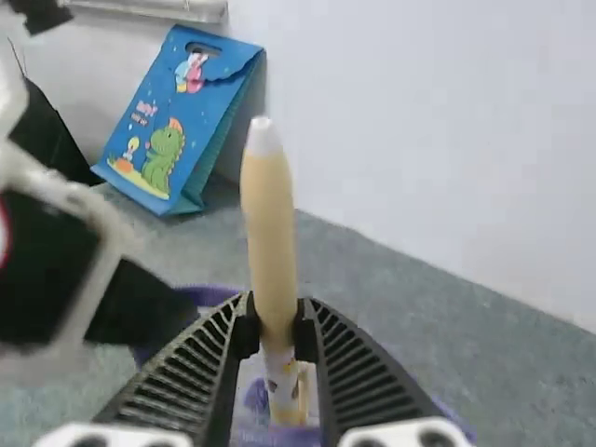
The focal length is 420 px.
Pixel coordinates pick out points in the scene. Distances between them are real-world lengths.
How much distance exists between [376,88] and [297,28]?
132 mm

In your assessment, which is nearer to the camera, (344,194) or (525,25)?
(525,25)

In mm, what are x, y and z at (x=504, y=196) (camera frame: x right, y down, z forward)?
(207, -29, 442)

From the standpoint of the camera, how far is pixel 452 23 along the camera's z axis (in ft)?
1.351

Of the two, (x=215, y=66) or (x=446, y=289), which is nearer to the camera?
(x=446, y=289)

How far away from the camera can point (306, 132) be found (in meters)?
0.572

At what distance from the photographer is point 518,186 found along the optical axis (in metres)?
0.430

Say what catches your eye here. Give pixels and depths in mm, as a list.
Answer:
- blue paper bag [181,122]: 596 mm
- cream-coloured pen [267,224]: 101 mm

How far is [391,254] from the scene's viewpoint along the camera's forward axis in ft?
1.757

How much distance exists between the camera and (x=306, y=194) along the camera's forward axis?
615 millimetres

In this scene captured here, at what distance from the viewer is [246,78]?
57.3cm

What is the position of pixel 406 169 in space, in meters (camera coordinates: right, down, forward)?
(0.119, -0.066, 0.501)

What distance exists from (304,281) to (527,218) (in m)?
0.244

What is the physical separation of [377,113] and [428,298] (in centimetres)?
22.2

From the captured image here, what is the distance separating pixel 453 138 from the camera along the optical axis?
0.453 meters

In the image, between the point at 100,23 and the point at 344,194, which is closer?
the point at 344,194

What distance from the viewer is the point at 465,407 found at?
1.134 ft

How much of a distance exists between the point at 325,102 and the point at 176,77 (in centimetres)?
24.1
